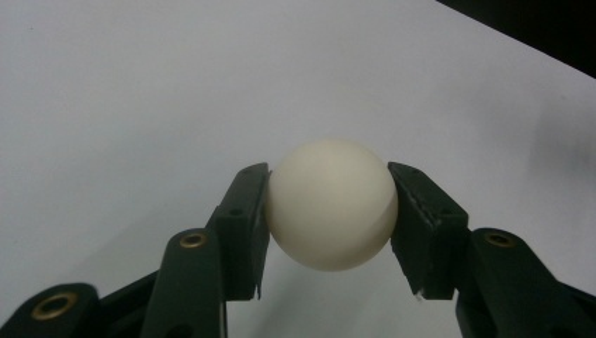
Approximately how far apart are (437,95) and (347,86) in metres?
0.09

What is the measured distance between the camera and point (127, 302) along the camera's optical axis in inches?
2.52

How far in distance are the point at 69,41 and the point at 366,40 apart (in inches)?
9.84

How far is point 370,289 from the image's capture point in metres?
0.15

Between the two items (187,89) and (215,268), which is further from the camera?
(187,89)

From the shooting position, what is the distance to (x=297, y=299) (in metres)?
0.14

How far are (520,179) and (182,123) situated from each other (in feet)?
0.81

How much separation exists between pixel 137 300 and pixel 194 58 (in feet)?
0.68

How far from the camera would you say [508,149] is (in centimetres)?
24.6

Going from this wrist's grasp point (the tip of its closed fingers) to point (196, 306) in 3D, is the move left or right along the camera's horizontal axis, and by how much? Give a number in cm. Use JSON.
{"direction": "left", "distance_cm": 2.7}

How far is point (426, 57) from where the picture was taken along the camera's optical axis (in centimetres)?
30.9

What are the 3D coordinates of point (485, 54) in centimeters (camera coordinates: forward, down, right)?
(34.0, -12.9, 21.1)

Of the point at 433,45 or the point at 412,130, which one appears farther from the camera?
the point at 433,45

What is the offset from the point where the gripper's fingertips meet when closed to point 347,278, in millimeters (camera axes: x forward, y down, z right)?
(42, 48, 16)

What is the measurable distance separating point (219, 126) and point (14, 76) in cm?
12.9

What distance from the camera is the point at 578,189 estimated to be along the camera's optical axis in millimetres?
236

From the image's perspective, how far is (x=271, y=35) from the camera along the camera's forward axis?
10.79 inches

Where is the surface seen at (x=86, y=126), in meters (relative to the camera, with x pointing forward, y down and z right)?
(0.178, -0.025, -0.124)

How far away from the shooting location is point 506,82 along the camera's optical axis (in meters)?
0.31

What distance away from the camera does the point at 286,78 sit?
0.24 m

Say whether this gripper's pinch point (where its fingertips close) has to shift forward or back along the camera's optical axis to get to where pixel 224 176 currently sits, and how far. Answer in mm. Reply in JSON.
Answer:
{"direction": "forward", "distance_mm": 63}

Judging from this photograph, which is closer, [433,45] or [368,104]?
[368,104]

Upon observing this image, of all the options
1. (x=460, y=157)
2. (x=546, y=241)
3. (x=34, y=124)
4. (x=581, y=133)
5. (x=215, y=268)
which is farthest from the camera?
(x=581, y=133)

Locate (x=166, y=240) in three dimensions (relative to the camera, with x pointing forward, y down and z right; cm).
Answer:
(14.9, 3.5, -6.4)

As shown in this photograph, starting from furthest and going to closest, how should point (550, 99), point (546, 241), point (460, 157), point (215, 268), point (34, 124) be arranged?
point (550, 99) > point (460, 157) > point (546, 241) > point (34, 124) > point (215, 268)

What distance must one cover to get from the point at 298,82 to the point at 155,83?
0.10 meters

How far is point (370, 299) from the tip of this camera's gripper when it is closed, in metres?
0.07
